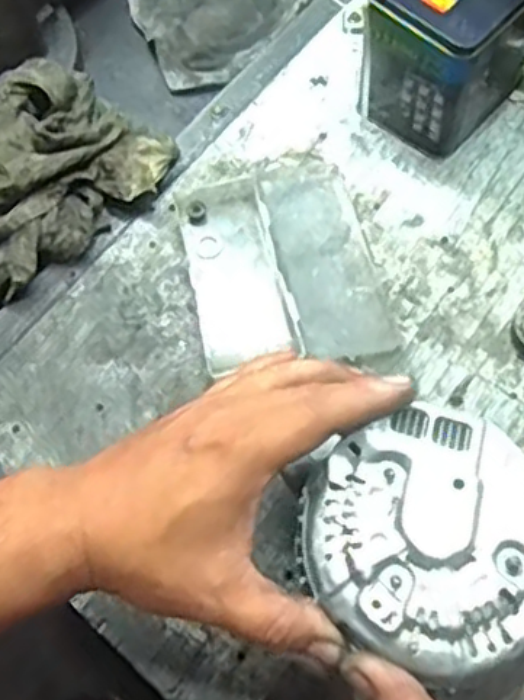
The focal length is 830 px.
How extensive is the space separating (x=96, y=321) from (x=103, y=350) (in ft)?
0.082

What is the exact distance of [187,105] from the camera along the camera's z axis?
76.0 cm

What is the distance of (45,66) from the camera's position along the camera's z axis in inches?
26.28

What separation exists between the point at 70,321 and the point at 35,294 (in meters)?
0.043

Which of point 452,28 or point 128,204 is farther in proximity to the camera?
point 128,204

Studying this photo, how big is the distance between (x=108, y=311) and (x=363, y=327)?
193 mm

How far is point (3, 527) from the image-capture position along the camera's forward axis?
0.395 metres

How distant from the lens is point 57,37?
0.758 m

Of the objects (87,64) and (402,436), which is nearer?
(402,436)

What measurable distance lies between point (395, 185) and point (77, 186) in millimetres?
259

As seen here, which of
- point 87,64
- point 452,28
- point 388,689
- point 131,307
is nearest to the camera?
point 388,689

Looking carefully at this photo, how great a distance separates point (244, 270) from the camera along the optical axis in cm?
64.2

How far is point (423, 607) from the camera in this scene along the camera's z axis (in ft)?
1.280

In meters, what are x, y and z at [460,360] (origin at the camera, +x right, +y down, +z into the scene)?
(0.138, 0.003, 0.609)

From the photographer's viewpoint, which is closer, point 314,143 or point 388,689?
point 388,689

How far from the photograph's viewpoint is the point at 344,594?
39.8 cm

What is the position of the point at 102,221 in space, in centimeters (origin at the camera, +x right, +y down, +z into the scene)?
(-13.1, -10.6, 66.5)

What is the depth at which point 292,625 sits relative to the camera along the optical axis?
1.319 feet

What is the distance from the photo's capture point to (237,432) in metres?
0.403

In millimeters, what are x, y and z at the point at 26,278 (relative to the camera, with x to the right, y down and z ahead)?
(-182, -56, 632)

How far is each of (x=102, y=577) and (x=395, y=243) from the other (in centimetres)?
35.6

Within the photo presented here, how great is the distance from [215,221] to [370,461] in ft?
0.993

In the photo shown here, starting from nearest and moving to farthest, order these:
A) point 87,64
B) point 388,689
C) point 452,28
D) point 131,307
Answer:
point 388,689
point 452,28
point 131,307
point 87,64
